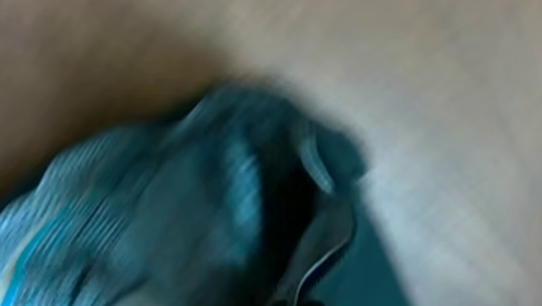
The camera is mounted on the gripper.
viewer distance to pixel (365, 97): 0.18 m
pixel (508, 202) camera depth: 0.31 m
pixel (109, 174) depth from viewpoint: 0.12 m
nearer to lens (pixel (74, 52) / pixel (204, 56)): pixel (74, 52)
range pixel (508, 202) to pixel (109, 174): 0.27 m
